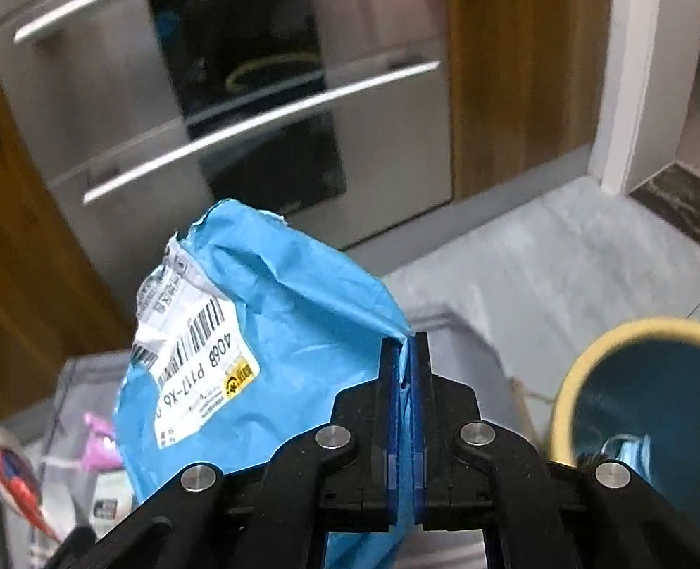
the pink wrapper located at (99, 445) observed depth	35 cm.
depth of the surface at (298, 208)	64 cm.
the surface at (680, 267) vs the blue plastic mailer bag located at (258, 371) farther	The surface at (680, 267).
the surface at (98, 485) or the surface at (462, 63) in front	The surface at (98, 485).
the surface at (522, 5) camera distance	55 cm.
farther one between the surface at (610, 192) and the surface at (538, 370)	The surface at (610, 192).
